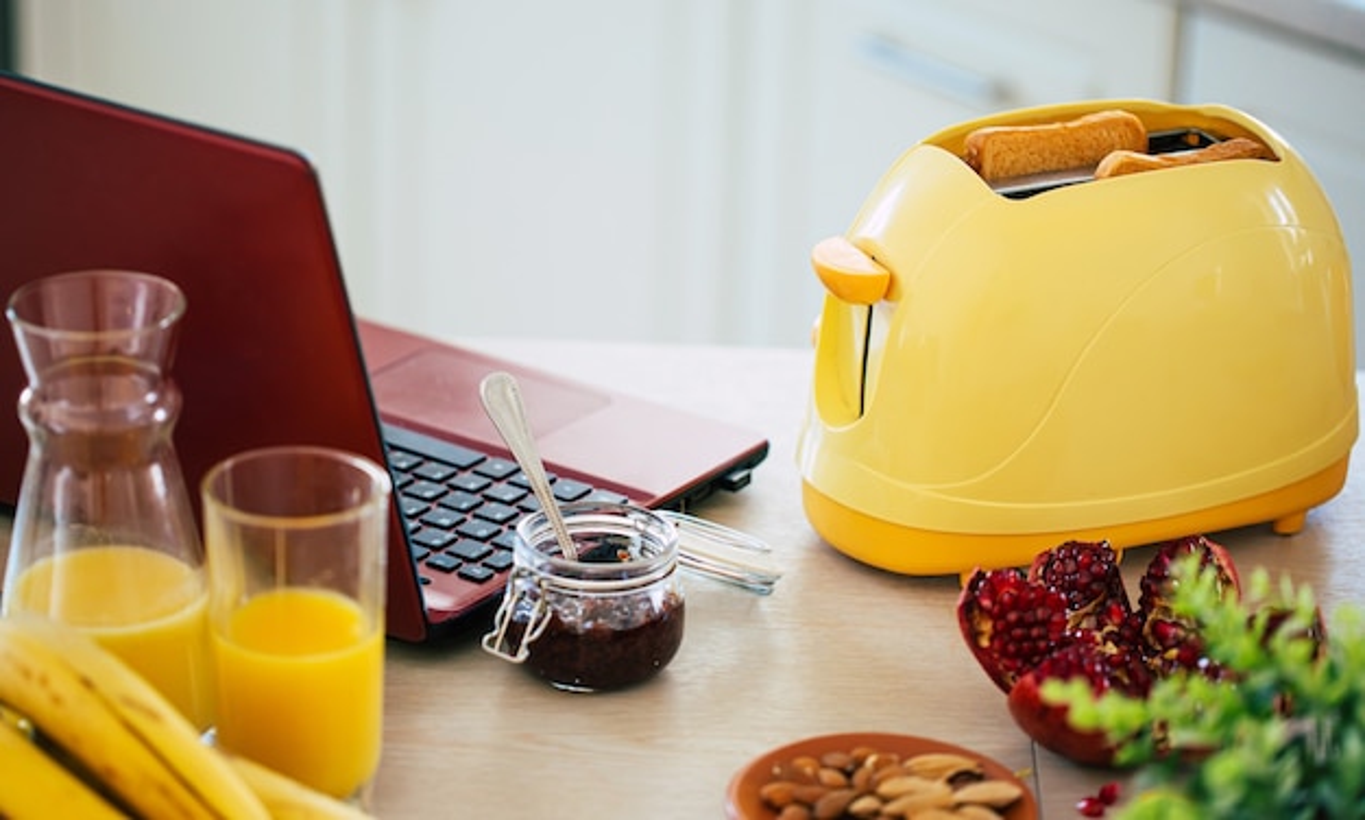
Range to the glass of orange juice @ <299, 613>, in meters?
1.19 meters
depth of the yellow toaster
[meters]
1.44 meters
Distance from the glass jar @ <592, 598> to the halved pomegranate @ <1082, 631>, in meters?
0.21 meters
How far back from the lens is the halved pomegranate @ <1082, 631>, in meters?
1.34 meters
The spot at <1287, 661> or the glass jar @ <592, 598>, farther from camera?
The glass jar @ <592, 598>
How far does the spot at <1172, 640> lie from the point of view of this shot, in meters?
1.32 meters
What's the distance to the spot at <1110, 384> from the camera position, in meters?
1.44 meters
